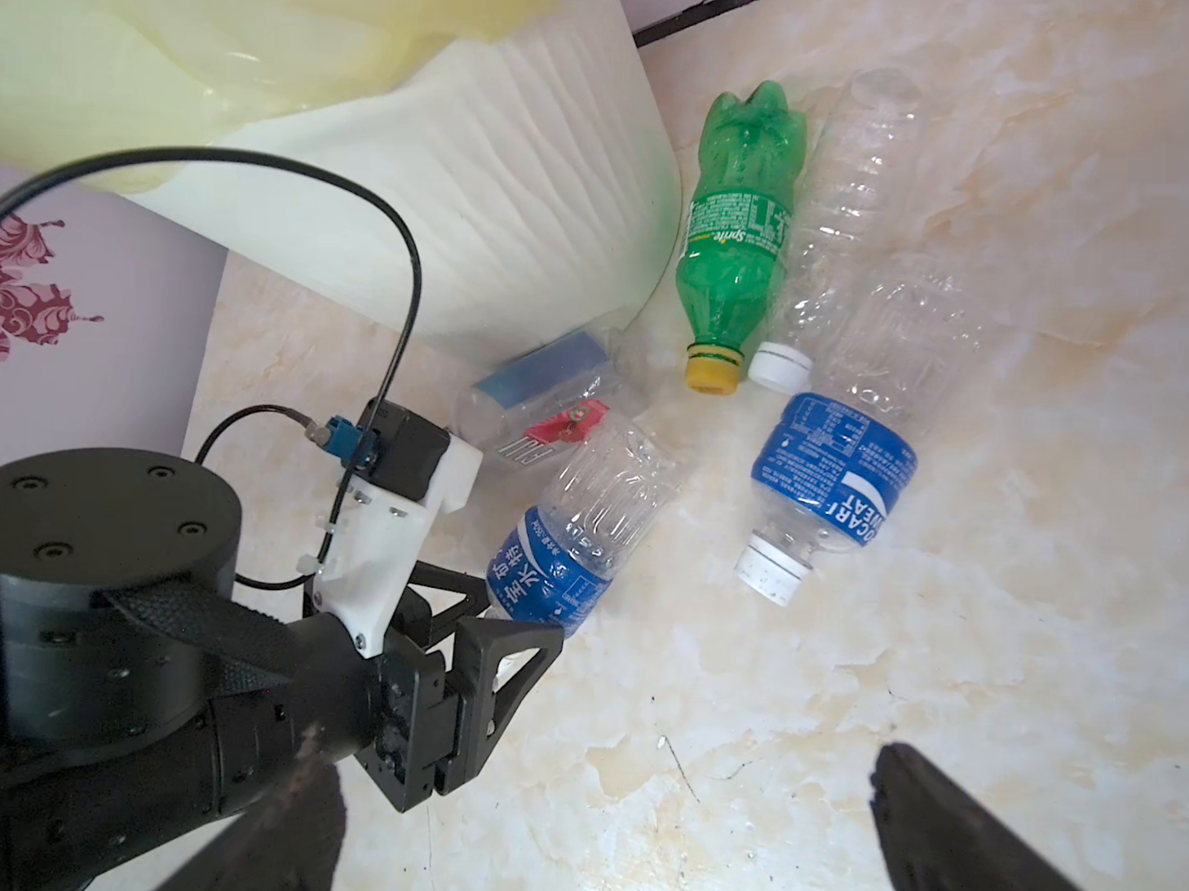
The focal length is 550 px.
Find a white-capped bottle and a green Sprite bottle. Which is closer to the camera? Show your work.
White-capped bottle: pixel (834, 474), depth ~ 23.9 cm
Green Sprite bottle: pixel (736, 253), depth ~ 29.3 cm
Depths: 23.9 < 29.3
Answer: white-capped bottle
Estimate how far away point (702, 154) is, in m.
0.324
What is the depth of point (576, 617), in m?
0.305
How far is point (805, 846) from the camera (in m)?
0.267
